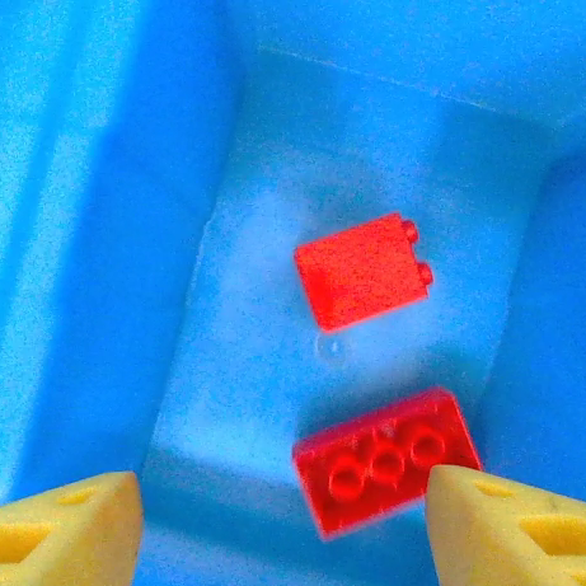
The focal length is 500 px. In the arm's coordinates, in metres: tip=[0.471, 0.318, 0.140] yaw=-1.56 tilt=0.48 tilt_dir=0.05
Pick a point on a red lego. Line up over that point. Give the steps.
Red lego: at (362, 467)
Where the gripper would land: (288, 403)
Offset right in the picture ≈ 0.027 m
Offset up in the picture ≈ -0.021 m
Picture right, in the arm's axes = (cos(yaw), sin(yaw)) = (cos(-1.56), sin(-1.56)) = (0.011, -1.000)
Picture up, in the arm's axes = (-sin(yaw), cos(yaw)) = (1.000, 0.011)
Move = offset right * picture right + offset up * picture up = 0.027 * (0.011, -1.000) + (-0.021) * (1.000, 0.011) = (-0.021, -0.027) m
Goal = tip + move = (0.471, 0.318) + (-0.021, -0.027) = (0.450, 0.291) m
Length of the move = sqrt((-0.021)^2 + (-0.027)^2) = 0.034 m
Already lined up (within 0.02 m)? 0.034 >= 0.02, so no
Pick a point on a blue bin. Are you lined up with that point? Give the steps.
Blue bin: at (103, 174)
Where the gripper would land: (288, 403)
Offset right in the picture ≈ -0.037 m
Offset up in the picture ≈ 0.063 m
Picture right, in the arm's axes = (cos(yaw), sin(yaw)) = (cos(-1.56), sin(-1.56)) = (0.011, -1.000)
Picture up, in the arm's axes = (-sin(yaw), cos(yaw)) = (1.000, 0.011)
Move = offset right * picture right + offset up * picture up = -0.037 * (0.011, -1.000) + 0.063 * (1.000, 0.011) = (0.063, 0.038) m
Goal = tip + move = (0.471, 0.318) + (0.063, 0.038) = (0.534, 0.356) m
Length of the move = sqrt(0.063^2 + 0.038^2) = 0.074 m
Lined up (within 0.02 m)? 0.074 >= 0.02, so no
